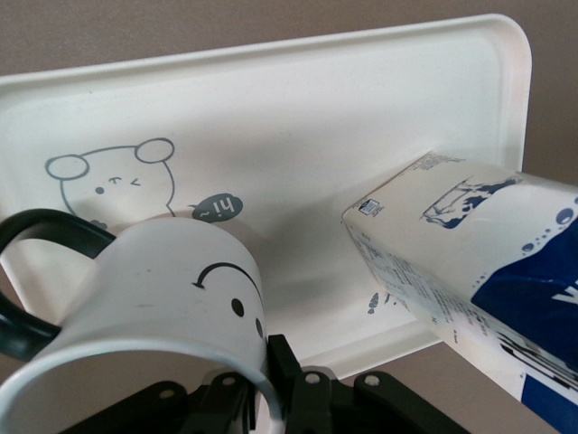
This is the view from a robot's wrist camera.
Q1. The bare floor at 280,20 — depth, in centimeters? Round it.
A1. 18cm

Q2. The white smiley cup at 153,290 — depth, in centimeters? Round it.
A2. 13cm

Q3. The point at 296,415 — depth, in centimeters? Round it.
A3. 9cm

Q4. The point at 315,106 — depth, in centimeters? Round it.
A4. 19cm

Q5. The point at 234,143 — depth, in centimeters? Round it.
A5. 19cm

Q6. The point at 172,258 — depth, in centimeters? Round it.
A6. 15cm

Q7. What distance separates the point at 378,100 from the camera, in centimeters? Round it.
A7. 20cm

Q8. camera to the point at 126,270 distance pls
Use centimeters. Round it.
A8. 14cm

